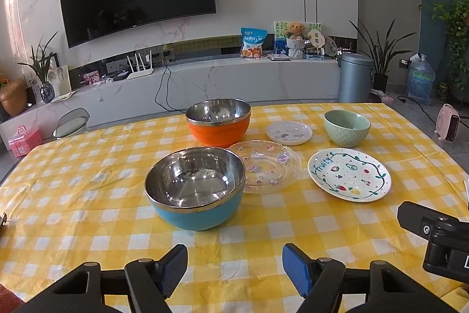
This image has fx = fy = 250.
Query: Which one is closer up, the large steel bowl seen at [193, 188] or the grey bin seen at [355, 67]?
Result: the large steel bowl
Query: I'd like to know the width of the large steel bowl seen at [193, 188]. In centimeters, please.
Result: 12.0 centimeters
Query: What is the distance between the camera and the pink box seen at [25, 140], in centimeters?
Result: 148.0 centimeters
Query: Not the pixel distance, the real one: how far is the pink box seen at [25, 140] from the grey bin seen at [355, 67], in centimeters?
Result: 256.2 centimeters
